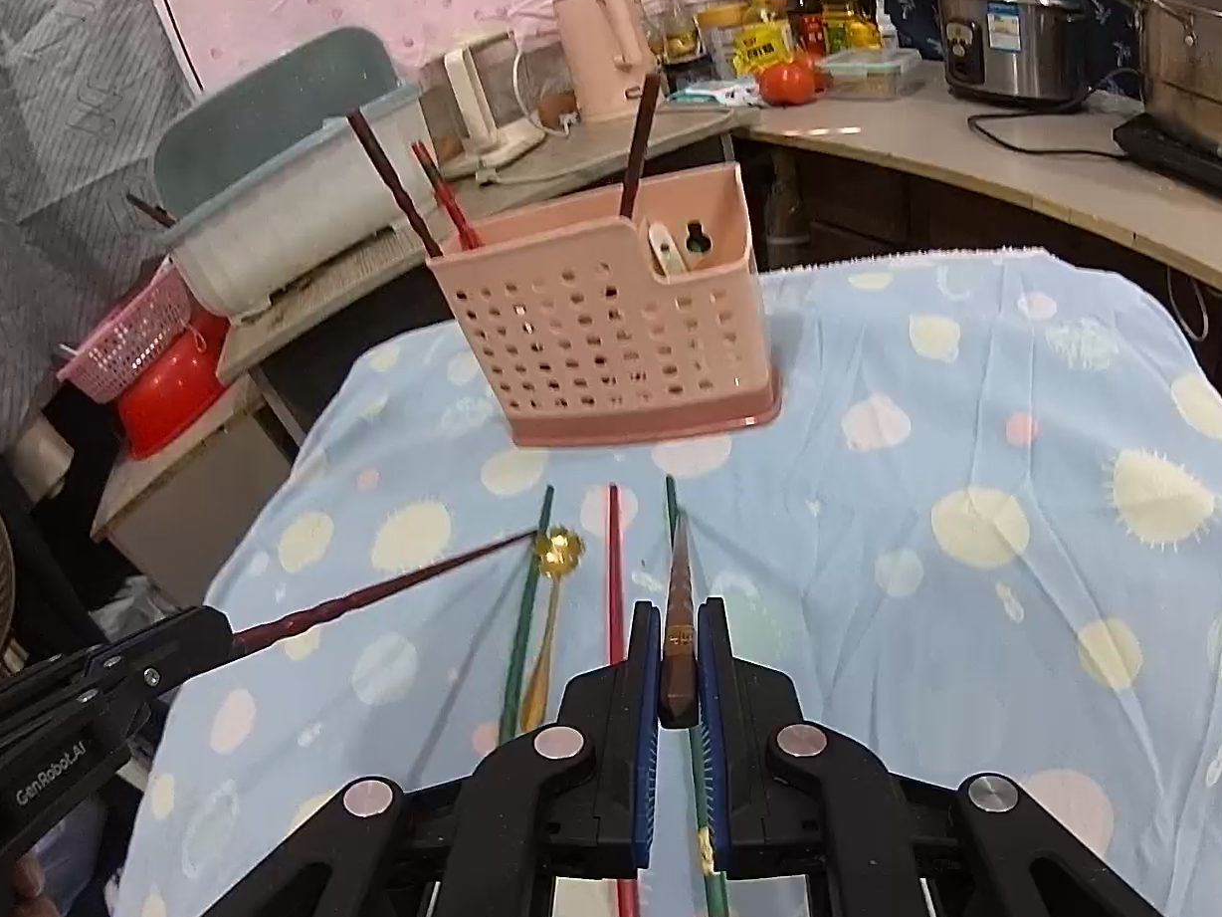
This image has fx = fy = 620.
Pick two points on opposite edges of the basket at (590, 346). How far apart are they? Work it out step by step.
Real size ~ 16.0 cm
Opposite edges: (579, 194), (628, 441)
Apparent size = sqrt((628 - 579)**2 + (441 - 194)**2) = 252 px
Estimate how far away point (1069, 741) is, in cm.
19.6
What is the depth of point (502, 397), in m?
0.401
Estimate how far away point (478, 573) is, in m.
0.344
